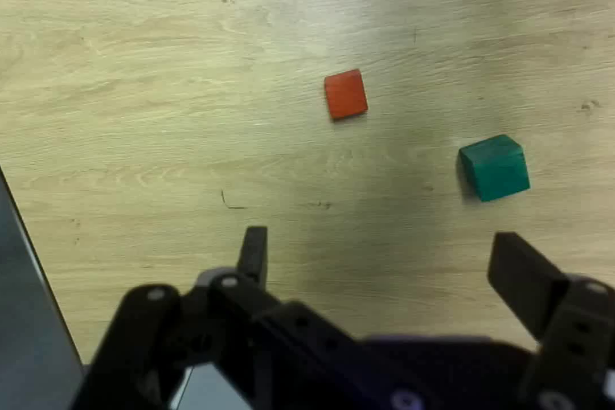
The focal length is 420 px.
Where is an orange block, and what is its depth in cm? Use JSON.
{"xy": [343, 87], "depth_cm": 42.6}
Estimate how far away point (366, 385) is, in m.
0.07
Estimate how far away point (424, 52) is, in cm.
43.5
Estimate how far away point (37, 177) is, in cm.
53.1
